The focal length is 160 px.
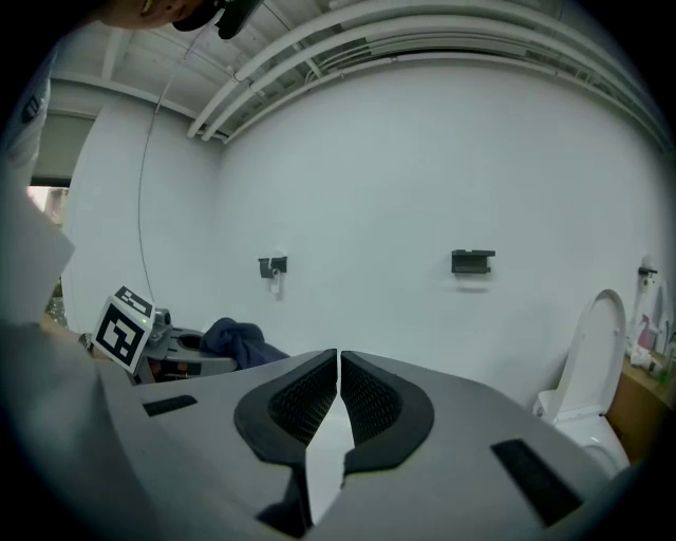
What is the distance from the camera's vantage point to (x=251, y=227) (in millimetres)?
1137

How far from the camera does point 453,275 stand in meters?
0.638

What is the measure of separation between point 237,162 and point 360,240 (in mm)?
1540

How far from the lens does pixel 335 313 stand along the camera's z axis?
886 millimetres

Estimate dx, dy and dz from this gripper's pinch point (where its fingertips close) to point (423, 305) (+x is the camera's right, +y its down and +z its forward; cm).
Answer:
(39.7, 10.3, 59.3)

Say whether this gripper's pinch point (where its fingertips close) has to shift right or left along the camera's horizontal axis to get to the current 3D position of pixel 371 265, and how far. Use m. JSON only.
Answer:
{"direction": "right", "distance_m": 0.161}

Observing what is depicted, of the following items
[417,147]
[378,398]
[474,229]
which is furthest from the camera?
[417,147]

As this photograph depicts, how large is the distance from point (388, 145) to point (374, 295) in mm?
820

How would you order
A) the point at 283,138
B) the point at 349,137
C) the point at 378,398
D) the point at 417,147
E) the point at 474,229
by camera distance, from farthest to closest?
the point at 283,138, the point at 349,137, the point at 417,147, the point at 474,229, the point at 378,398

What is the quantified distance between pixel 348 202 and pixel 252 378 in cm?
87.9

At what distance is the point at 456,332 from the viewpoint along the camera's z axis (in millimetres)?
634

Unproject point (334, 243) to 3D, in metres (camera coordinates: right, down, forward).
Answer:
(-0.036, -0.162, 0.867)

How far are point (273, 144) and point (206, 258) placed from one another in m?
1.248

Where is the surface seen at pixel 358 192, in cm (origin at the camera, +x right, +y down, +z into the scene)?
(9.5, -43.0, 79.7)

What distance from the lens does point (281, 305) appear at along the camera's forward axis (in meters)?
1.046

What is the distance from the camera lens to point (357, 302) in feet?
2.721

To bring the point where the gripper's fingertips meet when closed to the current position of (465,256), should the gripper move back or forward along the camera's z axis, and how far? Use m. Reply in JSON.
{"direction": "forward", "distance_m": 0.455}

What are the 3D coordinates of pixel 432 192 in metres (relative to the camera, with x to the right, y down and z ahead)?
(0.438, -0.384, 0.654)

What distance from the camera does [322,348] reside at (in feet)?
3.061

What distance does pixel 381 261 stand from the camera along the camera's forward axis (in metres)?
0.771

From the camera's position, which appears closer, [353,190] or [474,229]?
[474,229]

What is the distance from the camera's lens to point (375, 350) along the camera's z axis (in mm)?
800

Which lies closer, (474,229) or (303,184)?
(474,229)

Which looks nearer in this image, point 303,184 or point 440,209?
point 440,209

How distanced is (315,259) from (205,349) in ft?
2.542

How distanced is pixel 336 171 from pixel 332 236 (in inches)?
15.39

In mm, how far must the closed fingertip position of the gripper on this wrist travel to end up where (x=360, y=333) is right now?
782
